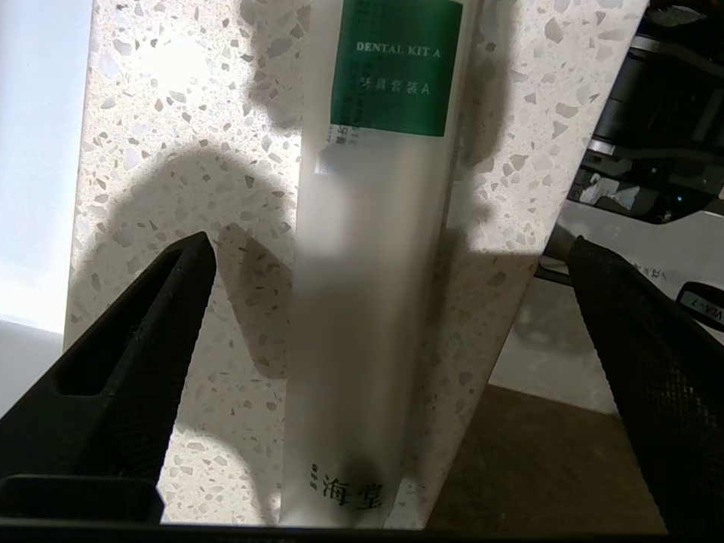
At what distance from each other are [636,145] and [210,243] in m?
0.79

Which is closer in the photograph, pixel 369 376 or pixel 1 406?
pixel 369 376

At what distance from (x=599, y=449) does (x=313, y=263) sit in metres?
1.12

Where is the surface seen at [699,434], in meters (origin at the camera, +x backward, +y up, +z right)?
(-0.079, -0.026, 0.055)

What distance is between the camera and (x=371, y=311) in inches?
5.06

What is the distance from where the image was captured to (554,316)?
1.10 metres

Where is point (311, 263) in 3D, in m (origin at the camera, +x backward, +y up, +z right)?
(-0.130, 0.002, -0.014)

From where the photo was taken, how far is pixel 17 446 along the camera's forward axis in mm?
65

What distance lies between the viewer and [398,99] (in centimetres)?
11.0

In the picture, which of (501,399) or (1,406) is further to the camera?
(501,399)

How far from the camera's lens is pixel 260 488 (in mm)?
162

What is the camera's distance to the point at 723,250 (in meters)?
0.78

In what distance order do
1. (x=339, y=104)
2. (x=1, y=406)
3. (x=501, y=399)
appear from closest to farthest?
1. (x=339, y=104)
2. (x=1, y=406)
3. (x=501, y=399)

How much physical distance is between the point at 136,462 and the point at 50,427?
18 millimetres

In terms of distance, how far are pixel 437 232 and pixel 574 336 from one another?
1106mm

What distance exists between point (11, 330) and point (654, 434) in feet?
1.00

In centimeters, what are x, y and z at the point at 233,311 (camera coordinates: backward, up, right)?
(-14.2, -1.2, -3.7)

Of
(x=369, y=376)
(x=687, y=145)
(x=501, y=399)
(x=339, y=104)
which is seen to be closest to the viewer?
(x=339, y=104)

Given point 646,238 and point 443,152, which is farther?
point 646,238

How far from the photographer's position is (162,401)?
0.09 meters

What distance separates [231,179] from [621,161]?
789 millimetres

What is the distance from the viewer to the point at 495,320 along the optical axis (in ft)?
0.47

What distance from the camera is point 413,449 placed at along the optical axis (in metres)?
0.16
